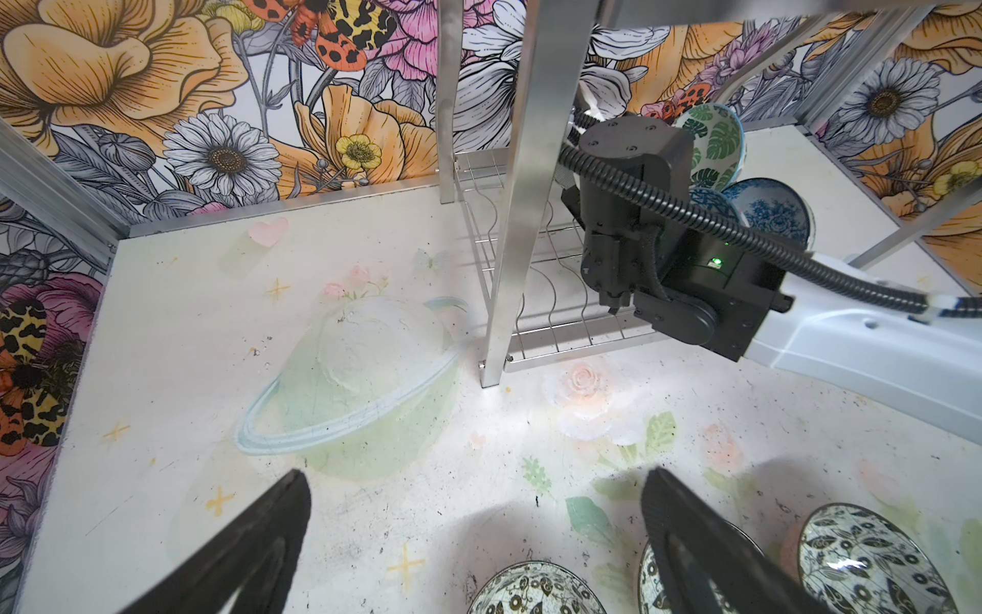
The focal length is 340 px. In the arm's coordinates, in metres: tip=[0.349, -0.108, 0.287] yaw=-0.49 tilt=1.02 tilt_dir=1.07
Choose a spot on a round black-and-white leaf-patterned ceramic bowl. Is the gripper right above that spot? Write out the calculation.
Round black-and-white leaf-patterned ceramic bowl: at (533, 587)
Going straight down, the gripper lands at: (467, 517)
Error right in the picture ≈ 0.055 m
Error up in the picture ≈ -0.048 m
Picture right, in the arm's axes = (cos(yaw), sin(yaw)) = (cos(-0.49), sin(-0.49)) = (0.882, -0.471)
Picture up, in the arm's axes = (-sin(yaw), cos(yaw)) = (0.471, 0.882)
Move = error right × picture right + error up × picture up = 0.055 × (0.882, -0.471) + (-0.048) × (0.471, 0.882) = (0.026, -0.068) m
Goal = tip + move = (0.349, -0.108) + (0.026, -0.068) = (0.375, -0.176) m
Distance to move = √(0.026² + (-0.068)²) = 0.073 m
Lined up (within 0.02 m)? 0.073 ≥ 0.02, so no
